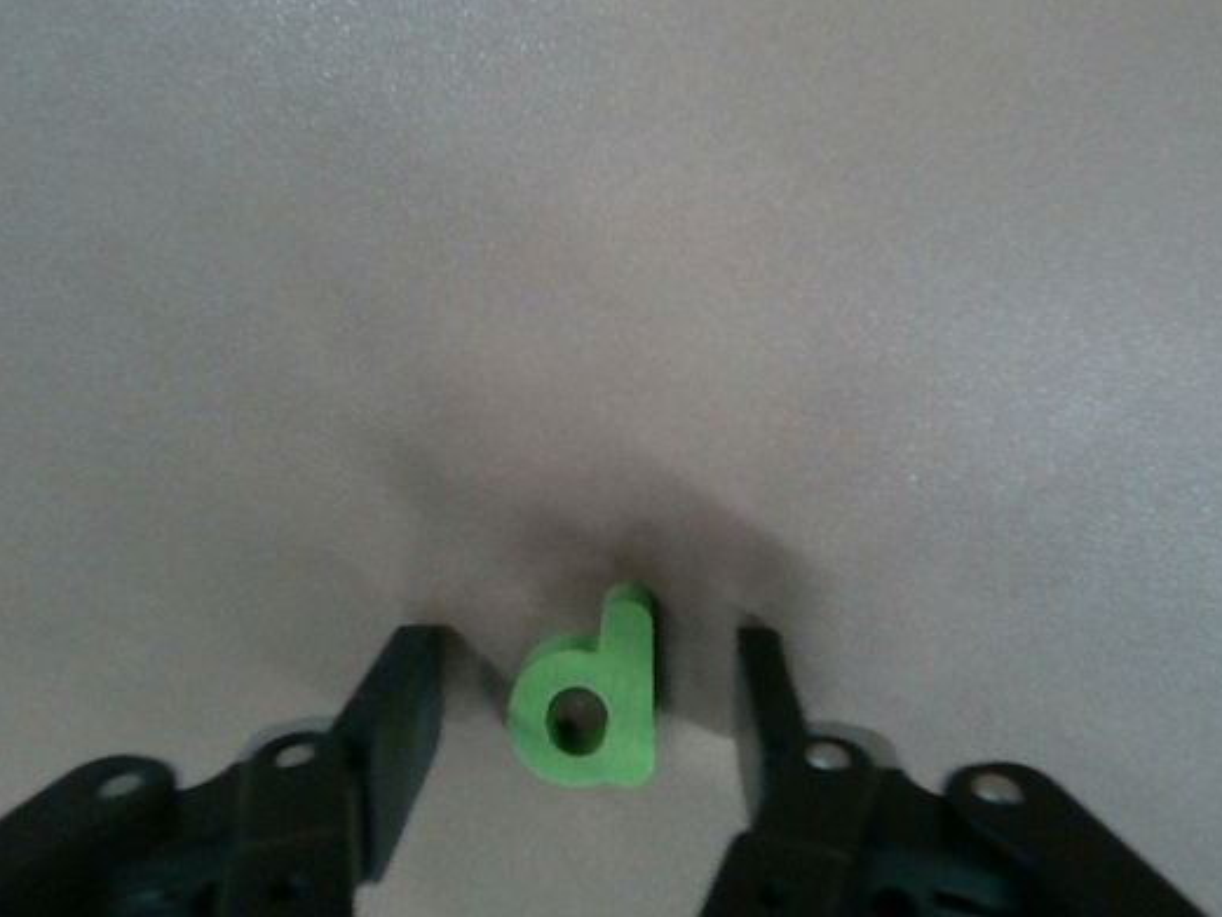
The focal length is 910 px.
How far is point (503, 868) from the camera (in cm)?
16.0
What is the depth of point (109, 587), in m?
0.155
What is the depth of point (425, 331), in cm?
14.7
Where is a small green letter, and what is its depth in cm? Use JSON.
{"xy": [582, 693], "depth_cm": 15.5}
